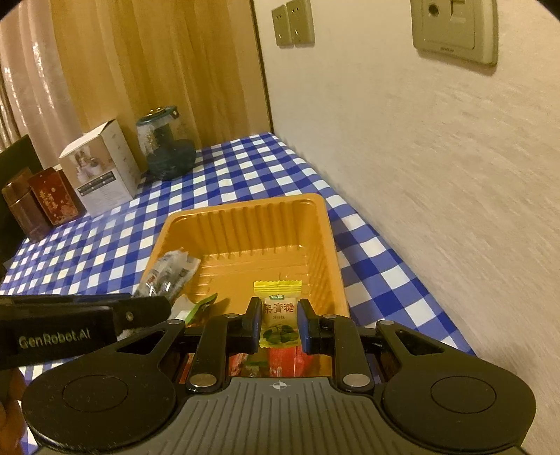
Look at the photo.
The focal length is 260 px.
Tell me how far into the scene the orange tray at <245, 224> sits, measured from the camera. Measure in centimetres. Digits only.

34.6

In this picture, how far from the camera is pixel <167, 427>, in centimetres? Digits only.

3.9

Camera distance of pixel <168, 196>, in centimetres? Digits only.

52.3

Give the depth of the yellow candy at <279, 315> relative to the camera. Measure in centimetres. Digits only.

14.0

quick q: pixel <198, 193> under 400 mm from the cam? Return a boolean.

False

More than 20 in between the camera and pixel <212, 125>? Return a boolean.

True

